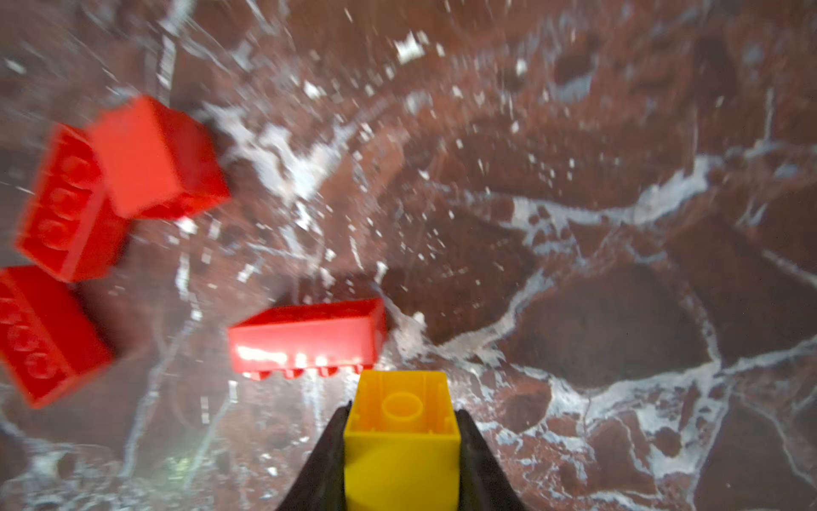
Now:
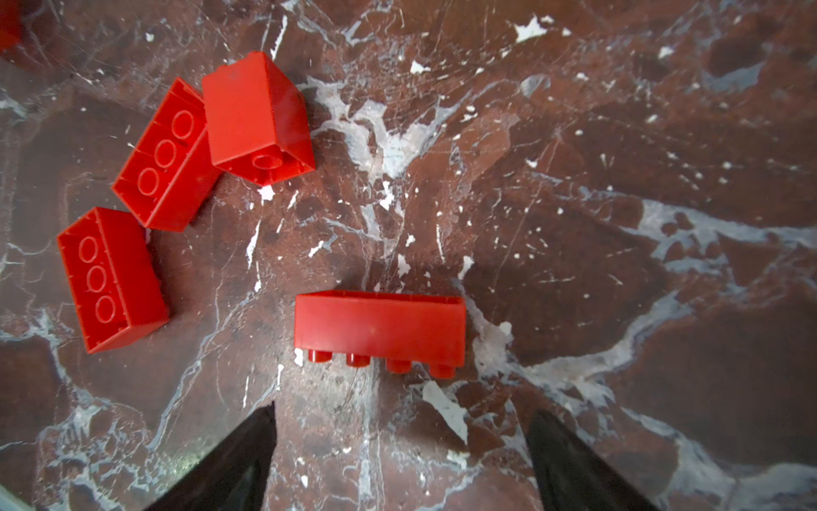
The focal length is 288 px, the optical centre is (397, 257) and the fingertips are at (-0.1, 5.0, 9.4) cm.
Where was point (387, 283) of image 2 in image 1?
[316, 295]
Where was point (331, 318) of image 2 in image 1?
[263, 343]
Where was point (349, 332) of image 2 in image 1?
[281, 353]
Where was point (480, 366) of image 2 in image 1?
[402, 351]
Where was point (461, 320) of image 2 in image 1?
[370, 329]
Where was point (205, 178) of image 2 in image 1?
[118, 221]
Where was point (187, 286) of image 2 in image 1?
[124, 325]
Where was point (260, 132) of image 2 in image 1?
[161, 181]
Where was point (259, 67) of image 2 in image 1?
[148, 116]
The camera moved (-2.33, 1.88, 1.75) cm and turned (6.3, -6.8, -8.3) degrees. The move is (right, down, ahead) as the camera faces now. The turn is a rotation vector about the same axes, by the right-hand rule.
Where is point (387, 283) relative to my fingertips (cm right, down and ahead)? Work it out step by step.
Match in image 1: (316, 295)
Lens distortion: small
With the camera's turn undone = (316, 295) rotated by (-6.3, 6.8, 8.3) degrees = (344, 317)
Parallax in x = 344 - 387 = -43 px
Pixels from centre = 344 - 397 = -53 px
Depth = (focal length × move right - pixels from centre × move ahead) / parallax = (288 × (-2.33) - (-53) × 1.75) / (-43) = (-671.04 - (-92.75)) / (-43) = -578.29 / (-43) = 13.4 cm
Right of the camera = (x - centre x) × depth / focal length = (387 - 397) × 13.4 / 288 = -0.5 cm
Down from the camera = (y - centre y) × depth / focal length = (283 - 257) × 13.4 / 288 = 1.2 cm
From the fingertips = (right, down, depth) - fingertips = (-0.5, 1.2, 13.4) - (-0.1, 5.0, 9.4) = (-0.4, -3.8, 4.0) cm
Between the fingers? no
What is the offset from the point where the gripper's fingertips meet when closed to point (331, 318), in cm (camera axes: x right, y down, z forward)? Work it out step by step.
Match in image 1: (263, 343)
Lens distortion: small
With the camera's turn undone = (263, 343) rotated by (-6.3, 6.8, 8.3) degrees = (286, 356)
Parallax in x = 286 - 331 = -45 px
Pixels from centre = 286 - 397 = -111 px
Depth = (focal length × move right - pixels from centre × move ahead) / parallax = (288 × (-2.33) - (-111) × 1.75) / (-45) = (-671.04 - (-194.25)) / (-45) = -476.79 / (-45) = 10.6 cm
Right of the camera = (x - centre x) × depth / focal length = (331 - 397) × 10.6 / 288 = -2.4 cm
Down from the camera = (y - centre y) × depth / focal length = (318 - 257) × 10.6 / 288 = 2.2 cm
From the fingertips = (right, down, depth) - fingertips = (-2.4, 2.2, 10.6) - (-0.1, 5.0, 9.4) = (-2.3, -2.8, 1.2) cm
Between the fingers? no
